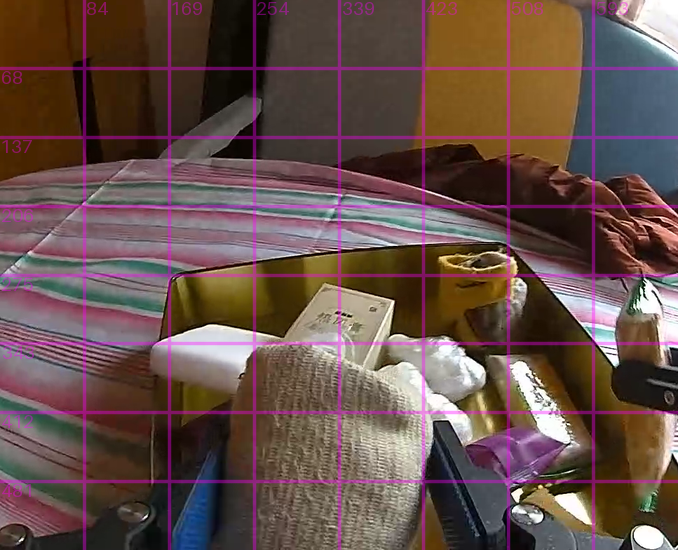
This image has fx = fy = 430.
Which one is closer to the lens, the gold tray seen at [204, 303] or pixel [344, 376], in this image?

Pixel [344, 376].

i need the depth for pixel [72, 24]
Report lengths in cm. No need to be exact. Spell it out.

Seventy-nine centimetres.

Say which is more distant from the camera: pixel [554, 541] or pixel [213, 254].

Pixel [213, 254].

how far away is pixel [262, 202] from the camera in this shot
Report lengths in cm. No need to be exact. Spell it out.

Fifty centimetres.

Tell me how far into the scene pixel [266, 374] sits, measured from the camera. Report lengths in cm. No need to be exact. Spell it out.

Ten centimetres.

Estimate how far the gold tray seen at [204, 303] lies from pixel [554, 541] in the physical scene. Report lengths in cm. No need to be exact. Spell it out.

Twenty-nine centimetres.

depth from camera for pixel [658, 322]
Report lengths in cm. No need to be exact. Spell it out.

Seventeen centimetres.

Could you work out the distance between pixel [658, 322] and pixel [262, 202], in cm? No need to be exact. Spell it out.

Forty-two centimetres.

